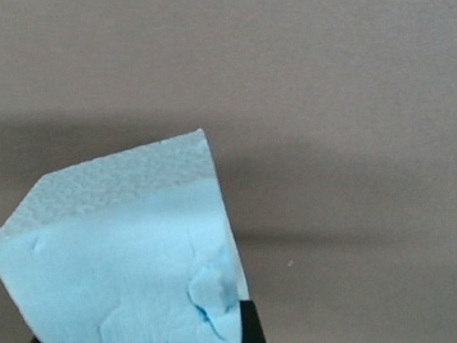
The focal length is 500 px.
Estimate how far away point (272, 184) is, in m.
0.231
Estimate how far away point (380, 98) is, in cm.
21.6
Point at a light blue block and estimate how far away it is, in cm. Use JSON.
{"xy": [114, 257], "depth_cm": 11.5}
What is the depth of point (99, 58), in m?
0.224
